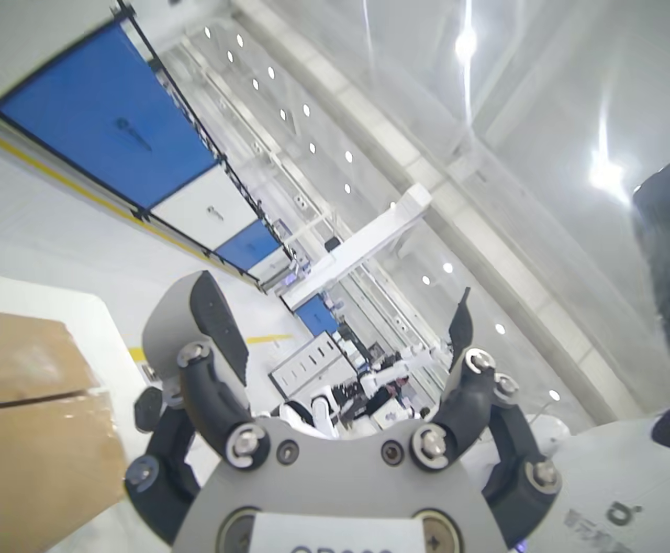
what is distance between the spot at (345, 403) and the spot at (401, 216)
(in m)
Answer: ~4.44 metres
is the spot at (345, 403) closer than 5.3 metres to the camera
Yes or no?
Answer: yes
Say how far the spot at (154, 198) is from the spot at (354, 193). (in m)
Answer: ~5.12 metres
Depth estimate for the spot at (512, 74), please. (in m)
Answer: ~3.21 metres
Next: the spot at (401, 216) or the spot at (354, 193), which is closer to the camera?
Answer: the spot at (401, 216)
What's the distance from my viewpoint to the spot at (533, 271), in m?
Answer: ~4.96 metres
